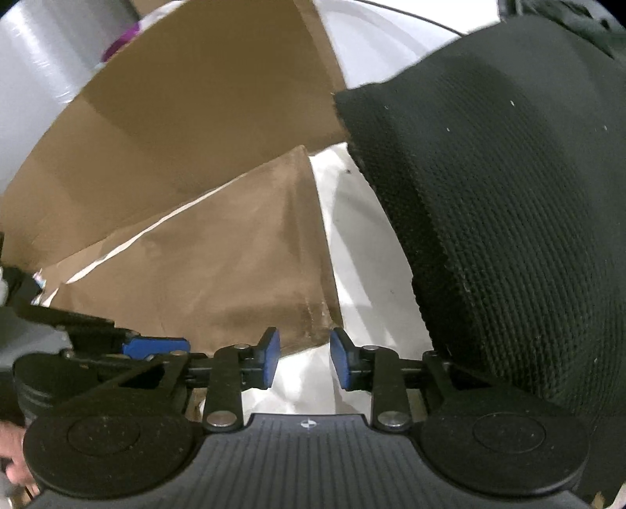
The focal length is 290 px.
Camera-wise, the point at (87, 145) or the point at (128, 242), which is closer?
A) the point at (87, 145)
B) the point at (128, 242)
A
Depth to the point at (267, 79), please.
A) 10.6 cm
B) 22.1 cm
B
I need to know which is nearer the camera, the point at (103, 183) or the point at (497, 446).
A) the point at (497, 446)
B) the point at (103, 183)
A
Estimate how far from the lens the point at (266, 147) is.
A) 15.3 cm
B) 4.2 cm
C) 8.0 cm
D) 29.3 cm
D
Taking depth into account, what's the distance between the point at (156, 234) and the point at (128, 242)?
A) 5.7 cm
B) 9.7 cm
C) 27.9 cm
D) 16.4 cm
B
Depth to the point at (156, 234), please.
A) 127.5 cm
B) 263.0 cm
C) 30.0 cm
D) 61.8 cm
C
